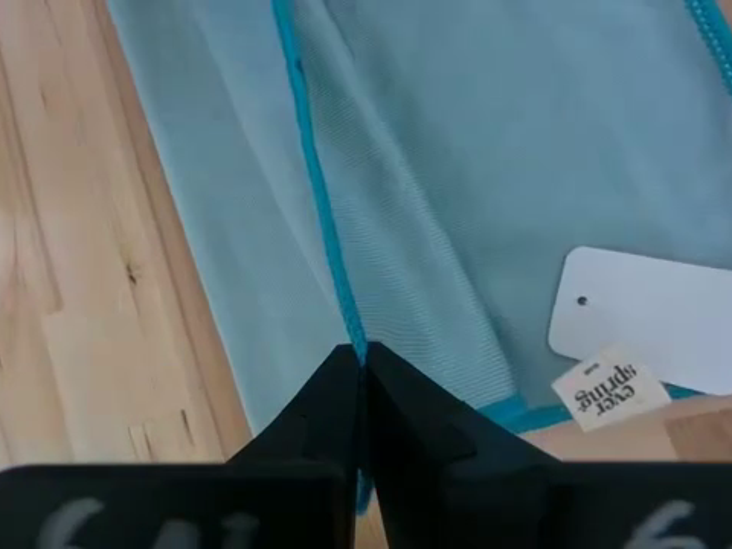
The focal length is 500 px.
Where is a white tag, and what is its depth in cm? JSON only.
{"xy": [670, 307], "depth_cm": 14.7}
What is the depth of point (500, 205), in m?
0.167
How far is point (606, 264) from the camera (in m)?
0.154
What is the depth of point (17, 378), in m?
0.281
